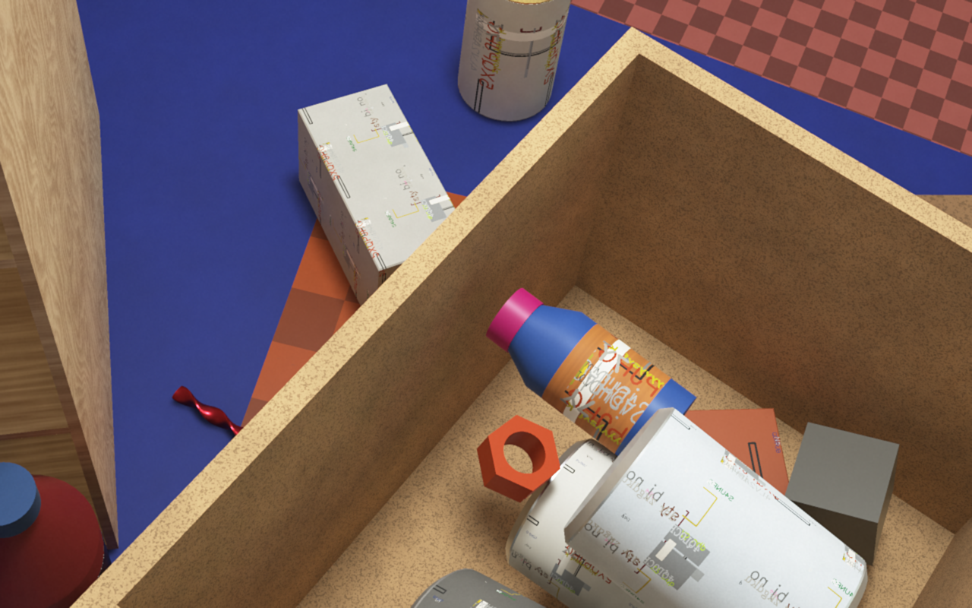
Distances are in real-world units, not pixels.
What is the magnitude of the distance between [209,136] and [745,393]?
389 mm

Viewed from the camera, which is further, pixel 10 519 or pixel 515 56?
pixel 515 56

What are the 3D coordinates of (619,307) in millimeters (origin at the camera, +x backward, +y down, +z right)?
(-892, 2, 84)

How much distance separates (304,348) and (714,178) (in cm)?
27.5

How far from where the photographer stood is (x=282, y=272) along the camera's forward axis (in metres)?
0.893

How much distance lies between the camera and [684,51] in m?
1.029

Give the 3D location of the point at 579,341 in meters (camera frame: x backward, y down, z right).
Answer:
(-0.670, 0.018, 0.044)

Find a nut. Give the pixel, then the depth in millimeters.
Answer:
(528, 441), 659 millimeters

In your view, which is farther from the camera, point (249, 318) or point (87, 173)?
point (249, 318)

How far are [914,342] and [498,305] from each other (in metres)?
0.221

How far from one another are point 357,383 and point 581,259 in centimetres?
27.4

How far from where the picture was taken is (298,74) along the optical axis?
0.981m

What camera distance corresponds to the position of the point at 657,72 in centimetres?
72.5

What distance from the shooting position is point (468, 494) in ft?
2.692

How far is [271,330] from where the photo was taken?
870 millimetres

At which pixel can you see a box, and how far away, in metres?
(368, 184), 0.846 metres

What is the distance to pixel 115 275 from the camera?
2.886 ft

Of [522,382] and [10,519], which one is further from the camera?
[522,382]

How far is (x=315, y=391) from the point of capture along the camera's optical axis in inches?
23.66
